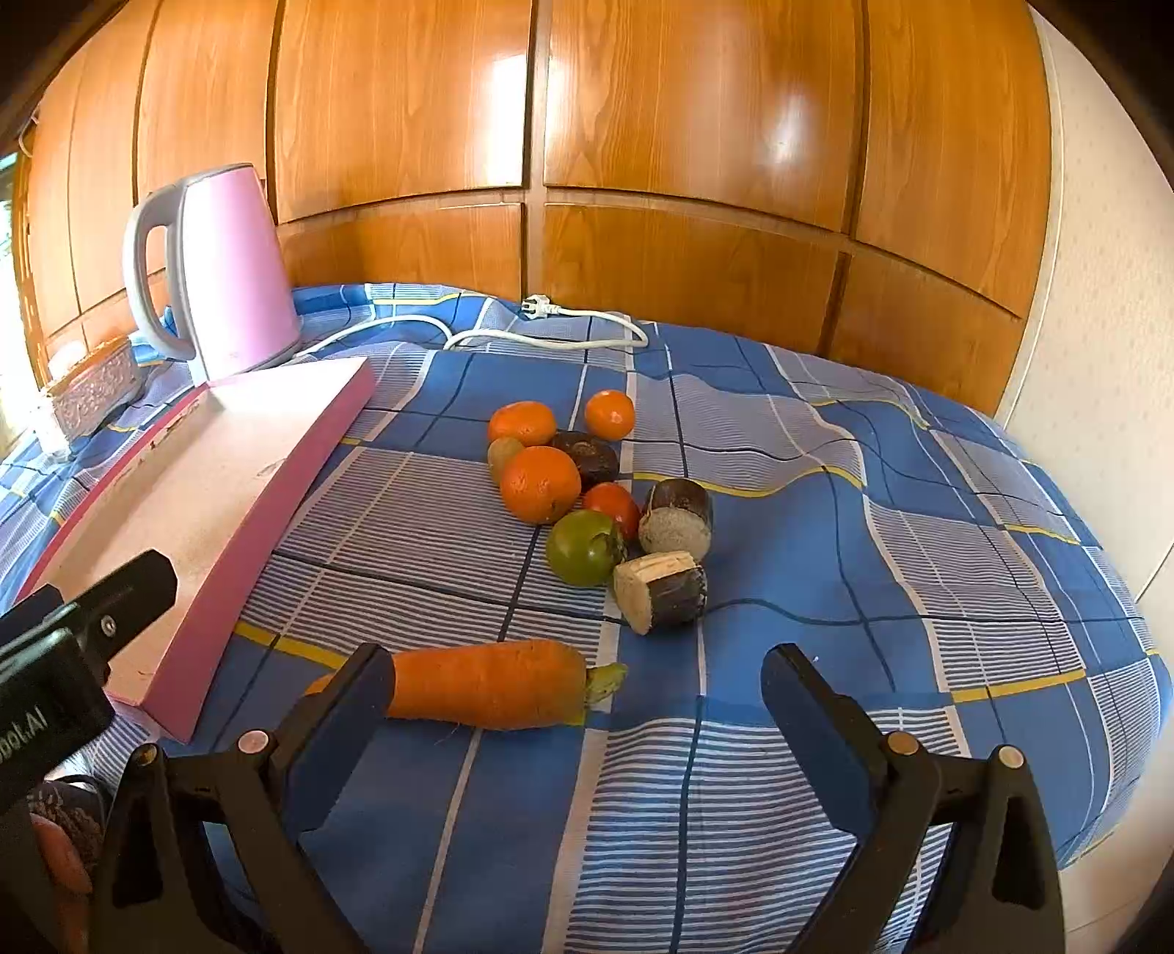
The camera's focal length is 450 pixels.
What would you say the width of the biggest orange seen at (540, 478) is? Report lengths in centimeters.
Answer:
Roughly 3.8 cm.
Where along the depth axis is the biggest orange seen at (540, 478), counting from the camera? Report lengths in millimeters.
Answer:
217 mm from the camera.
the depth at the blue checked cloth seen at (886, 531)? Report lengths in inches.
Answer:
About 9.6 in.
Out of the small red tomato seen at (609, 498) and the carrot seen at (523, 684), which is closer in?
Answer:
The carrot, it seems.
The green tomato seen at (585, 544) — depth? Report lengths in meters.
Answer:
It's 0.188 m away.
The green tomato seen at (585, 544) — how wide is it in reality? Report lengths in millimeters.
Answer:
Just about 34 mm.
